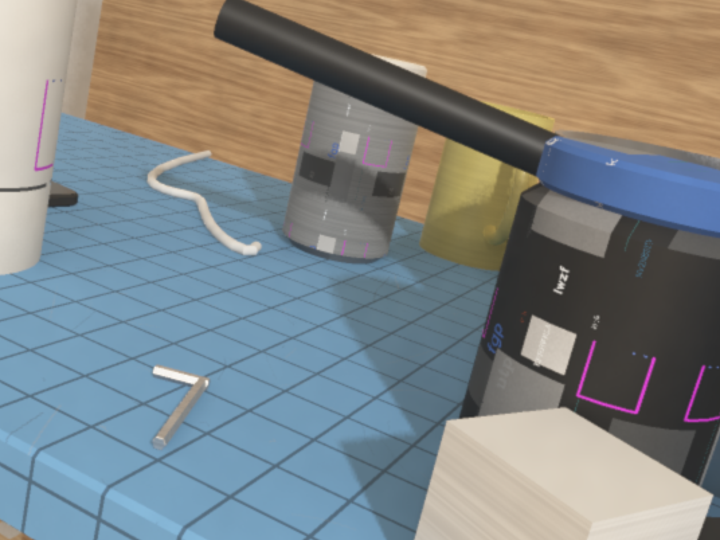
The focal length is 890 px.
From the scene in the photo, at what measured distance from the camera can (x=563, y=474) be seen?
22.4cm

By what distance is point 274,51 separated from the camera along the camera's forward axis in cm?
41.1

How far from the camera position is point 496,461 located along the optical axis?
0.226 metres

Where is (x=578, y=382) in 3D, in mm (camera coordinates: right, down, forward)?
(64, 33, 268)

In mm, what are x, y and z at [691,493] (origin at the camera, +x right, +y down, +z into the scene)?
(82, 56, 232)

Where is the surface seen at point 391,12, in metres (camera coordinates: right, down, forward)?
(0.037, -0.302, 1.042)

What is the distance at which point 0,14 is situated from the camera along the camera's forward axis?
36.1cm

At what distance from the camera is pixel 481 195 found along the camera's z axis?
62.3 centimetres

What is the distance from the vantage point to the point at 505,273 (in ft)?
0.958

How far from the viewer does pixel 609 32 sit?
94.9 cm

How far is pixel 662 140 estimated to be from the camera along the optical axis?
0.944 m

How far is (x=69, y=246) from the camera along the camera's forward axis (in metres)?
0.468

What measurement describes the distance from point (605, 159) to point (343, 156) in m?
0.295
